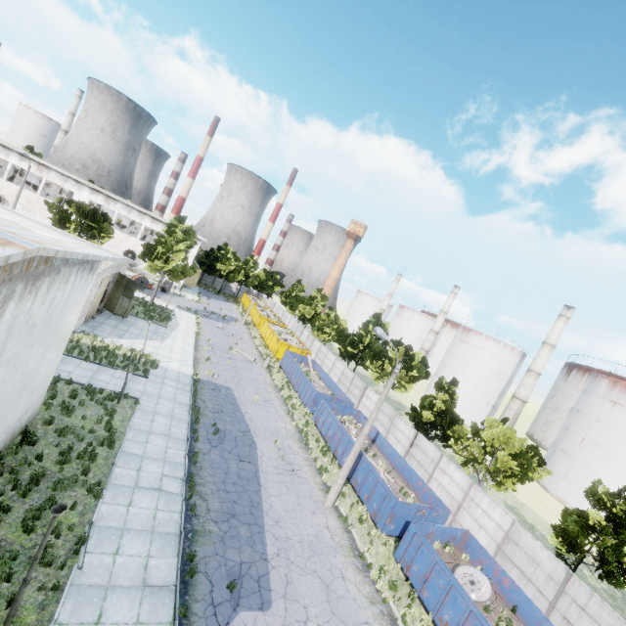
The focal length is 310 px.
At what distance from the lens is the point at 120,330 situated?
2761 centimetres

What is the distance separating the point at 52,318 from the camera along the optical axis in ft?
34.8

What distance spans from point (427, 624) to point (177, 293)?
164 feet

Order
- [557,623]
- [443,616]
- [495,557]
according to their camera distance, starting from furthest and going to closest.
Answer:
1. [495,557]
2. [557,623]
3. [443,616]

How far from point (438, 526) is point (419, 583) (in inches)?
117

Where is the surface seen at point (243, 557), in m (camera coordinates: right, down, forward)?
(-2.75, 9.59, 12.30)

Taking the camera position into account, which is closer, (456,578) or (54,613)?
(54,613)

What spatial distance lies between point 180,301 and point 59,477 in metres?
39.0

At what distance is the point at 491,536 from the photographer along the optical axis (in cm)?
1884

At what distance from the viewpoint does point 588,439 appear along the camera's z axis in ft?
131

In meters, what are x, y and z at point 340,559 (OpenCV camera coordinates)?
(1.29, 11.39, 14.43)

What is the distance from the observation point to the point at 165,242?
121 feet

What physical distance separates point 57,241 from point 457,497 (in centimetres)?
2585

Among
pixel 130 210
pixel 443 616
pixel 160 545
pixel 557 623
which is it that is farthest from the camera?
pixel 130 210

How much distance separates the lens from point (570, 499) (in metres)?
39.1

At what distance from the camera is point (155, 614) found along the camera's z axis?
9219 millimetres

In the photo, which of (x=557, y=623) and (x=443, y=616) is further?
(x=557, y=623)

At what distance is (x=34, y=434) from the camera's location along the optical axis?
496 inches

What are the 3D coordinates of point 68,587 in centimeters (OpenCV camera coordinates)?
(-694, 780, 890)

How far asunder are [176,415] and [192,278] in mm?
47886

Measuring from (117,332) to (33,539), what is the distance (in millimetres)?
19901

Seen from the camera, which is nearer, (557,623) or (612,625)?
(612,625)

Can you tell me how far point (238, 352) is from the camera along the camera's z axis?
36938 mm
